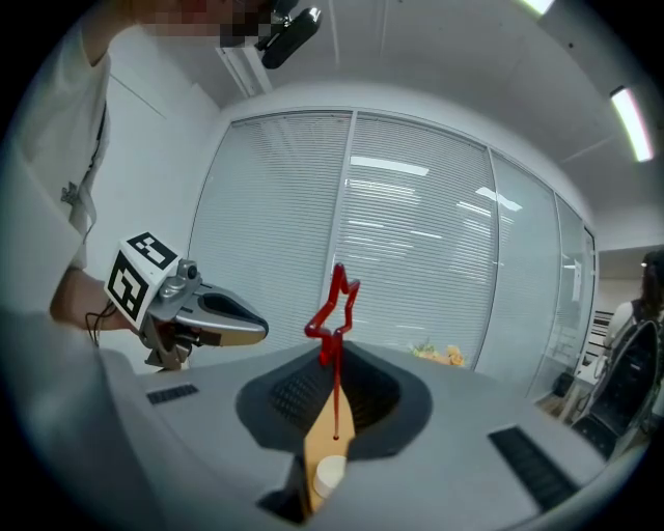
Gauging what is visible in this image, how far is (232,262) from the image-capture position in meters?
0.89

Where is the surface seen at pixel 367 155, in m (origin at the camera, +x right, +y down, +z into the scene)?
(0.205, -0.677, 0.853)

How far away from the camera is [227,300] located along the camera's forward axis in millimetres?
181

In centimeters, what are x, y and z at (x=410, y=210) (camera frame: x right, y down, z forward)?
(42.8, -30.3, 81.4)

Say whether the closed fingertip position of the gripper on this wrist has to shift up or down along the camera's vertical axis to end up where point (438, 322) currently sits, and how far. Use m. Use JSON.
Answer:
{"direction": "down", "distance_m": 0.281}

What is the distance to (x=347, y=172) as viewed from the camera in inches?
33.65

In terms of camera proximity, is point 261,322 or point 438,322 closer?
point 261,322

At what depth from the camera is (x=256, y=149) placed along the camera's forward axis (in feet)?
3.03

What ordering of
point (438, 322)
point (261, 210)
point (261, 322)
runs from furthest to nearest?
point (261, 210), point (438, 322), point (261, 322)

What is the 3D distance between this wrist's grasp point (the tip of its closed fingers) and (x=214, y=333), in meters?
0.13

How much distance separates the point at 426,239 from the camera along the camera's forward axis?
31.39 inches

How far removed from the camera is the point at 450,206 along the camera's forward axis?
79.2cm

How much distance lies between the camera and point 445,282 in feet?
2.54

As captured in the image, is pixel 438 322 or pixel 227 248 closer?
pixel 438 322

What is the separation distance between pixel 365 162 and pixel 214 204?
1.07 m

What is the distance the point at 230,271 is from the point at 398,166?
1.23 metres

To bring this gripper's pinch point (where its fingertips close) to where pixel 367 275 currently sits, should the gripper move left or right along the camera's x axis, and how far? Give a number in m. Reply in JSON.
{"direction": "right", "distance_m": 0.181}

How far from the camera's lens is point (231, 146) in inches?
37.33

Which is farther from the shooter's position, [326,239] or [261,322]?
[326,239]

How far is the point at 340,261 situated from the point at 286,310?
410 millimetres

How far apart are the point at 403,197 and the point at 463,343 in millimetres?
963

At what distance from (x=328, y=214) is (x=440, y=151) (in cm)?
90.2

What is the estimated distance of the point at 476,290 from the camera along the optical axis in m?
0.75

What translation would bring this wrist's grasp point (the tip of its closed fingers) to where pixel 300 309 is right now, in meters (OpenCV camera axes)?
(-0.185, 0.204, 0.731)

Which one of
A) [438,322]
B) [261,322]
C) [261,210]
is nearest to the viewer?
[261,322]

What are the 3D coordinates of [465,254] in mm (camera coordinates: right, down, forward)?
(771, -52, 769)

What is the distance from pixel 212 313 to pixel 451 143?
1.51m
